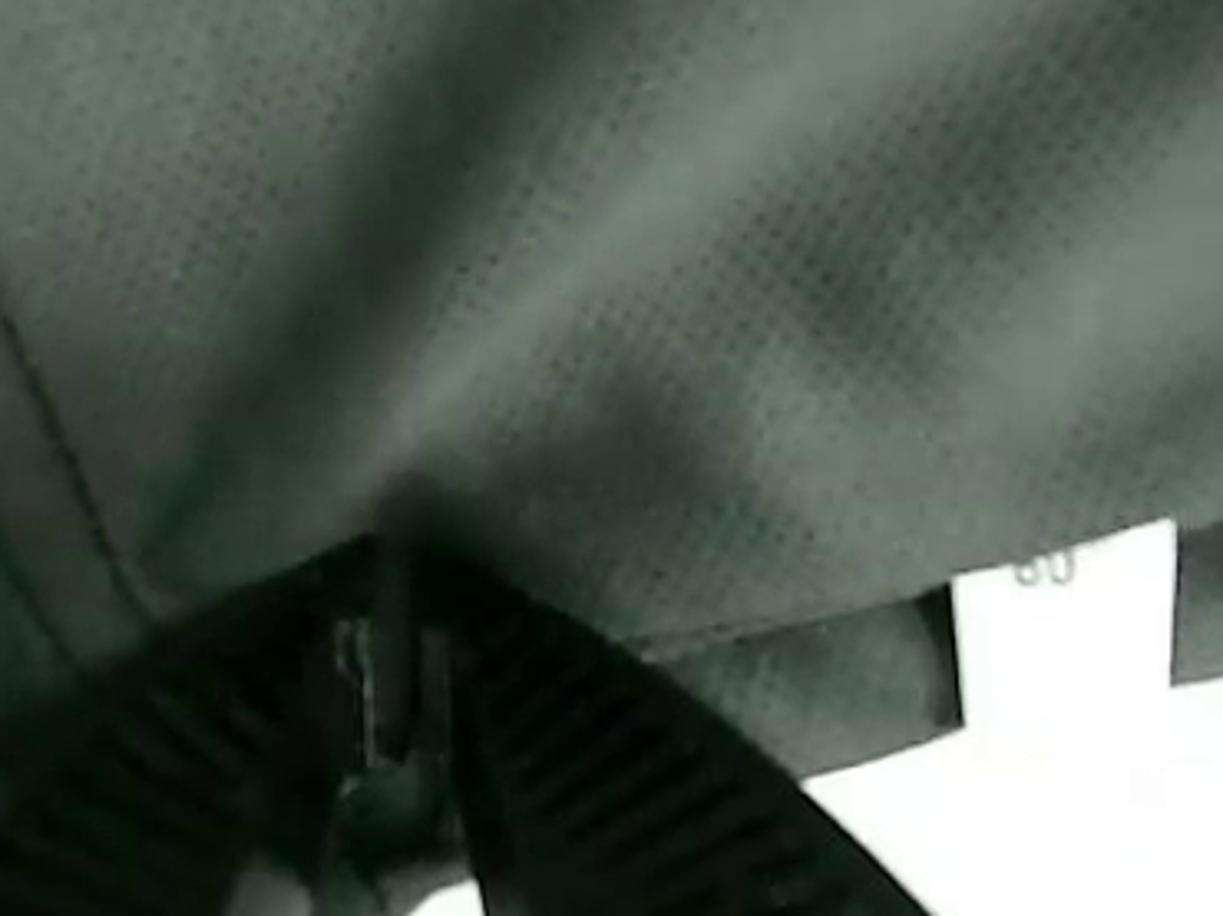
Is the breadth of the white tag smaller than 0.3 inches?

No

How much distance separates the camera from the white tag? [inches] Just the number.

5.0

